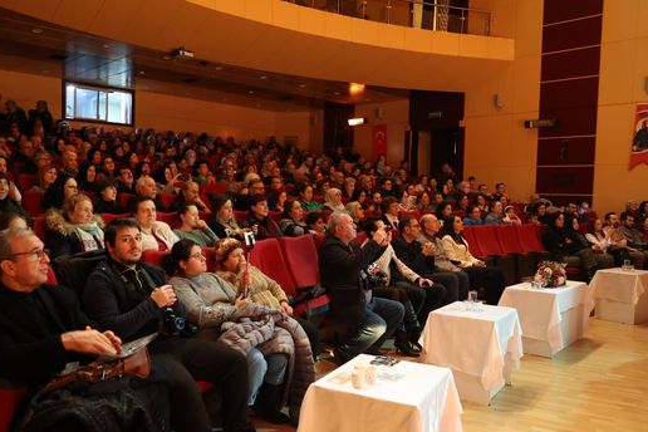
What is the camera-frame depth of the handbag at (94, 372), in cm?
185.3
